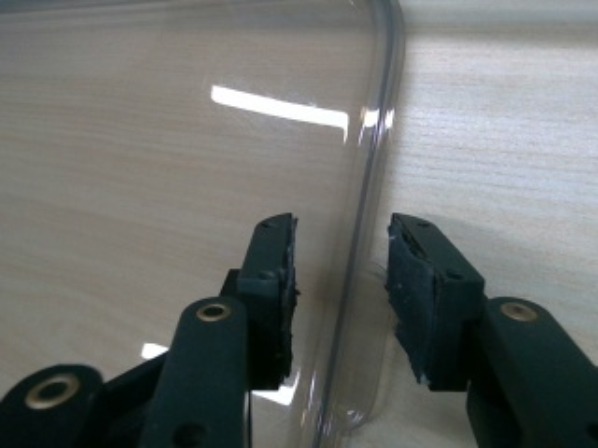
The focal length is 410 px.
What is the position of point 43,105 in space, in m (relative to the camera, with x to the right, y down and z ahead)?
(-0.114, -0.053, 0.183)

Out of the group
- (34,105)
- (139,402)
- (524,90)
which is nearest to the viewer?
(139,402)

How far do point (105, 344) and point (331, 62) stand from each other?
12.4 centimetres

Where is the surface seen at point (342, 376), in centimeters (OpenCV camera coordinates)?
(1.2, 4.2, 11.1)

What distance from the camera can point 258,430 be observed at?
0.378ft

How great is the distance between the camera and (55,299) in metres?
0.155

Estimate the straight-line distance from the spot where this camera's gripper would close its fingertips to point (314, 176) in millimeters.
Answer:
27

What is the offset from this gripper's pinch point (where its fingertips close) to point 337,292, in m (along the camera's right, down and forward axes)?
(0.000, 0.013, 0.005)

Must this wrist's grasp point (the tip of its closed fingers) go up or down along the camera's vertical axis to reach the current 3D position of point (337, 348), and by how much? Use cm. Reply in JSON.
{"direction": "down", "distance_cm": 2.8}

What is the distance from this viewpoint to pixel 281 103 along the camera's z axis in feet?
0.452

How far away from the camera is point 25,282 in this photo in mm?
163

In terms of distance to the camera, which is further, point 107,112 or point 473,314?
point 107,112

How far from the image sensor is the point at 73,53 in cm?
18.3

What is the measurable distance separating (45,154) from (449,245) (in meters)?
0.172

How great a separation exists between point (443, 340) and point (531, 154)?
64 millimetres

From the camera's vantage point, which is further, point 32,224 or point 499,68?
point 32,224

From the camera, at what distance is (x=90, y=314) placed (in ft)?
0.483

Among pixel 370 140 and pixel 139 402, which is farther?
pixel 370 140

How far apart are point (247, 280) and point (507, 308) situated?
4.4 cm

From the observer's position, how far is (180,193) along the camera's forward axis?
14.5 cm

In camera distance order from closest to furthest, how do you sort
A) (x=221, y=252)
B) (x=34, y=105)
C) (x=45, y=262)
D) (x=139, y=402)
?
(x=139, y=402), (x=221, y=252), (x=45, y=262), (x=34, y=105)

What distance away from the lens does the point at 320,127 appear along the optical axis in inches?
5.13

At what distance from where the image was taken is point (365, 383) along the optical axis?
0.109 meters

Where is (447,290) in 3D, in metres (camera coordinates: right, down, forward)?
(0.025, 0.011, 0.067)

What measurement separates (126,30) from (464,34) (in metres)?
0.137

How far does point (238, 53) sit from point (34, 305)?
0.407 feet

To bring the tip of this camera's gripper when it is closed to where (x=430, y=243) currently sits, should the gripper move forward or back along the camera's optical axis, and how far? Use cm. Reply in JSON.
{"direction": "back", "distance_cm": 3.2}
